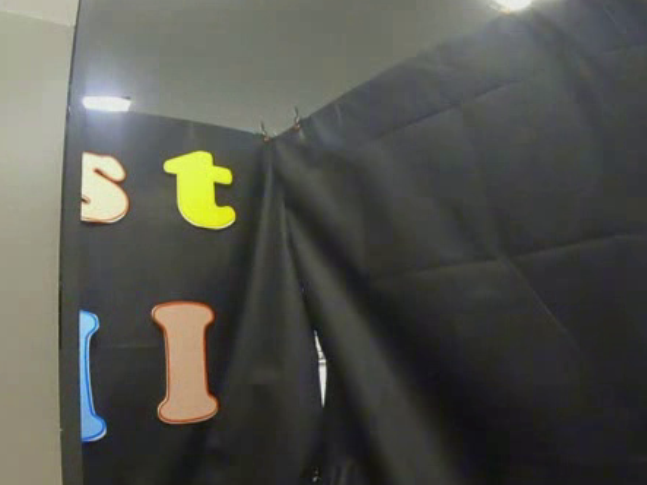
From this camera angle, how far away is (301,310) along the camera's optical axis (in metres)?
1.16

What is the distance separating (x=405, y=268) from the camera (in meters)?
0.98

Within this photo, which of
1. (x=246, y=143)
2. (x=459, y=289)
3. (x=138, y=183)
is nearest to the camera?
(x=459, y=289)

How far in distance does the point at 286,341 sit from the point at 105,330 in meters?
0.44

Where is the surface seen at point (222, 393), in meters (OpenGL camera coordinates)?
(-0.225, -0.396, -1.010)

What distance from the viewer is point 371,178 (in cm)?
110.5

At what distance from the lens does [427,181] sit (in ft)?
3.25

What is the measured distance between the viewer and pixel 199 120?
1.37 meters

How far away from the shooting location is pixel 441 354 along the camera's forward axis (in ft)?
2.83

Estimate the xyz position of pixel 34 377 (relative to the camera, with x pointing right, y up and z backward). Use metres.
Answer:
(-0.208, -0.107, -0.278)

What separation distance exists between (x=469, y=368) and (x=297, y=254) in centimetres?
57.9

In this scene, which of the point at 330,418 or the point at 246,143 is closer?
the point at 330,418

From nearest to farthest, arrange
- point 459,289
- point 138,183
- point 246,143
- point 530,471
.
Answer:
1. point 530,471
2. point 459,289
3. point 138,183
4. point 246,143

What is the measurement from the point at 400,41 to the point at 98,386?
1.29 meters

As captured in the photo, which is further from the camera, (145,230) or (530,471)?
(145,230)

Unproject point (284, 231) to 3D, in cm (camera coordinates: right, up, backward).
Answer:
(-10.5, 3.2, -127.3)

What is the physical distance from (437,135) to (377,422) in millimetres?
701

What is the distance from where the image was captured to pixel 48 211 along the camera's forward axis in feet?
1.07

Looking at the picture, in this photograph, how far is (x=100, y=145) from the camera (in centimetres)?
109.9

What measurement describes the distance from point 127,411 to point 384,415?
55.1cm

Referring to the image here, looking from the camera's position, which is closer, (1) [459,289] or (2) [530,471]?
(2) [530,471]

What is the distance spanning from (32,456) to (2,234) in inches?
7.77

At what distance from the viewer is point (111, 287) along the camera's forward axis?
3.069ft
